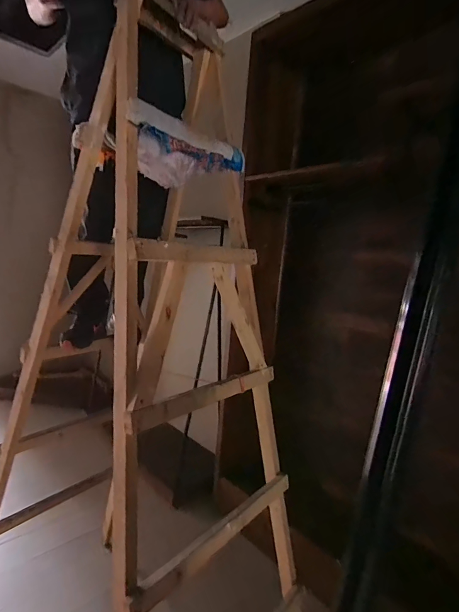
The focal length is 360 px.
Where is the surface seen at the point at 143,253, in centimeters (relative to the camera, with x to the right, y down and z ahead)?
(-20.7, -12.6, 85.5)

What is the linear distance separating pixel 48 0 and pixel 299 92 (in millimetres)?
1402

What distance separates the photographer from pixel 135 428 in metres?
0.800

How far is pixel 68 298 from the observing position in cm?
130.5

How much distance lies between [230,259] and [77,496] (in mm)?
1324

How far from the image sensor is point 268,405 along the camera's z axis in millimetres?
1251

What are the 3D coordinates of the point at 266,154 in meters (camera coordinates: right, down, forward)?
(0.231, -0.956, 2.251)

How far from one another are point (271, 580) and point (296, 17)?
8.805ft

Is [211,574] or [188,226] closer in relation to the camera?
[211,574]

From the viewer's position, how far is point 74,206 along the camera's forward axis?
106.1cm

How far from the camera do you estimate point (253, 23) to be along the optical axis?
220.2 cm

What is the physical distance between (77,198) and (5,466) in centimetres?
95.5

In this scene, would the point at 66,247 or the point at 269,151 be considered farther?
the point at 269,151

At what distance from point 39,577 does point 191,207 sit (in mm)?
1849

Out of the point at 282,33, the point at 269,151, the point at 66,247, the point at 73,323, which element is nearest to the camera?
the point at 66,247

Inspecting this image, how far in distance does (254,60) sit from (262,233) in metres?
0.984

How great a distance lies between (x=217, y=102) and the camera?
4.109 ft

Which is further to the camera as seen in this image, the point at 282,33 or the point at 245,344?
the point at 282,33

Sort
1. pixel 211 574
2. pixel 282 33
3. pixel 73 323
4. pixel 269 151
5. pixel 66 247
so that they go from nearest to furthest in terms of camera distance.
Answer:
pixel 66 247, pixel 73 323, pixel 211 574, pixel 282 33, pixel 269 151

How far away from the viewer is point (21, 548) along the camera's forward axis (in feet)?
4.884

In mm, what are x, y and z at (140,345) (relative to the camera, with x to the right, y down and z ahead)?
(-208, 94, 838)

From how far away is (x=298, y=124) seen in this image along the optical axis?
200.8 centimetres

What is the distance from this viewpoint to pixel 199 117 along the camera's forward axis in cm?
132.2
